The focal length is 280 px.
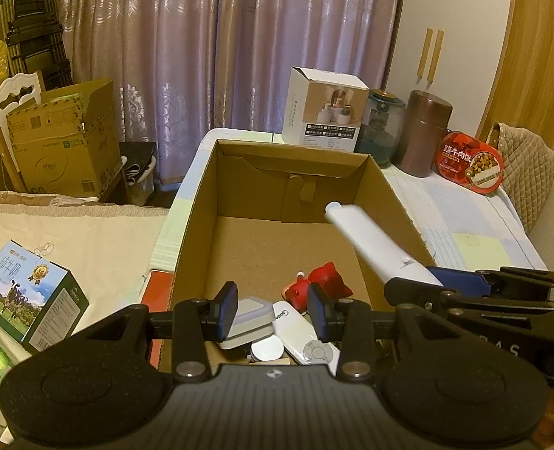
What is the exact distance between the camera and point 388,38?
3.708 feet

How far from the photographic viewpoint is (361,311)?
0.09 meters

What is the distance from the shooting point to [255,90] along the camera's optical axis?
4.343 ft

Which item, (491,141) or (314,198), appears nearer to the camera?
(314,198)

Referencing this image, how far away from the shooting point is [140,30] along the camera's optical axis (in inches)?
42.48

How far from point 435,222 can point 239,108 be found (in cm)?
118.7

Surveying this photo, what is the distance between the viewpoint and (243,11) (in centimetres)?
104.6

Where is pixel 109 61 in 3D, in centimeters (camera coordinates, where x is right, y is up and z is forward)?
(-92.5, 90.1, 116.3)

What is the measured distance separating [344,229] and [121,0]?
5.327ft

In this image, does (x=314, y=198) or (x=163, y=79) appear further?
(x=163, y=79)

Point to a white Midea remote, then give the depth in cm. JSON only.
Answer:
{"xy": [304, 334], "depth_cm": 27.0}

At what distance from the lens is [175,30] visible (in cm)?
110.8

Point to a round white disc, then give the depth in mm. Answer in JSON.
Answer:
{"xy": [268, 353], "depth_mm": 246}

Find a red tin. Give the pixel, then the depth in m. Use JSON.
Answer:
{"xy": [468, 163], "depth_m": 0.596}

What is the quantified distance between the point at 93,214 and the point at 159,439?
94.5 centimetres

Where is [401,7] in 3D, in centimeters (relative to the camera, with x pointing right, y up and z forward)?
(62.7, 107.9, 99.1)

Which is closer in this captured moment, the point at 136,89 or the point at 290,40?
the point at 290,40

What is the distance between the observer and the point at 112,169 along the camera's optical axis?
1.02m

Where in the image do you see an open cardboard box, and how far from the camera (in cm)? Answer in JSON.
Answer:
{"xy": [191, 221], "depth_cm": 23.3}

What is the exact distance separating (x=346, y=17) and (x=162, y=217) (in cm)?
122.8

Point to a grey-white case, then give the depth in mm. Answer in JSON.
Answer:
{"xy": [249, 316], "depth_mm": 246}

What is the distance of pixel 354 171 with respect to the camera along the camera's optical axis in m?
0.38

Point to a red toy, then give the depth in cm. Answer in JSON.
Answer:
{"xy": [330, 278], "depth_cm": 31.6}
